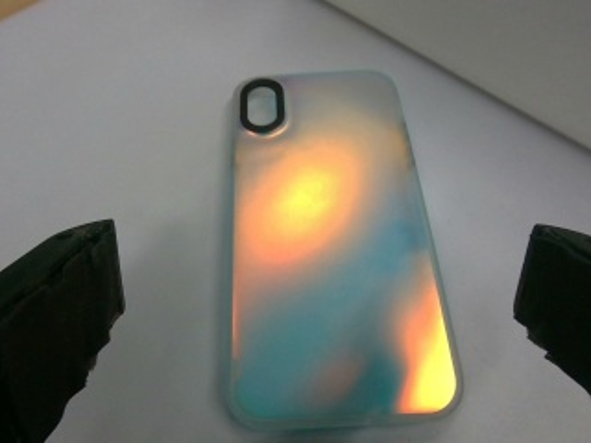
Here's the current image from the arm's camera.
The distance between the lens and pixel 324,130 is 18.2 centimeters.
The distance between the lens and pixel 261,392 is 13.0 centimeters.
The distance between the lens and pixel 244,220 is 15.9 centimeters.
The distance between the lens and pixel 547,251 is 8.2 centimeters.
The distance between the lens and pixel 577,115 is 17.0 centimeters.
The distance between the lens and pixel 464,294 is 14.9 centimeters.
